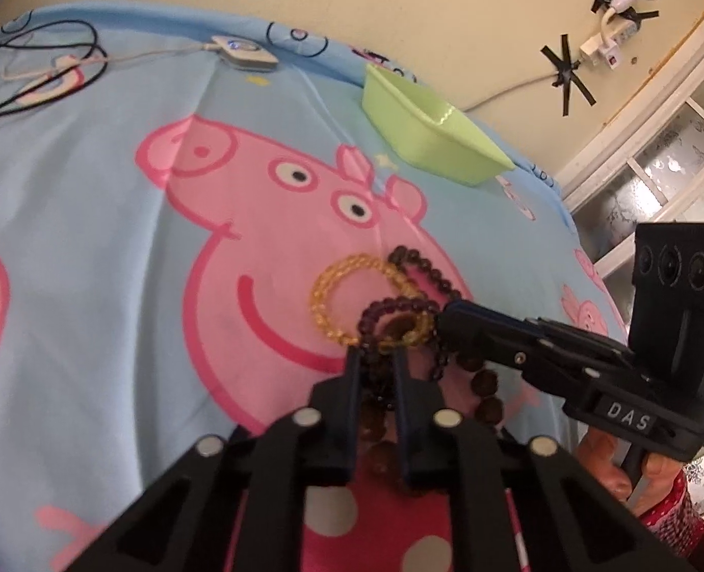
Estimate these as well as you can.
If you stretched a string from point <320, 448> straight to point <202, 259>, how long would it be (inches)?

3.8 in

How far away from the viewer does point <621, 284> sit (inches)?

21.2 in

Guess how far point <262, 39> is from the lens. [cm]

28.3 cm

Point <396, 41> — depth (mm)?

352 mm

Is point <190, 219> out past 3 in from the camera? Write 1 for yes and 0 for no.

1

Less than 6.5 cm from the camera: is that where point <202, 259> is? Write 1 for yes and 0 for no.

0

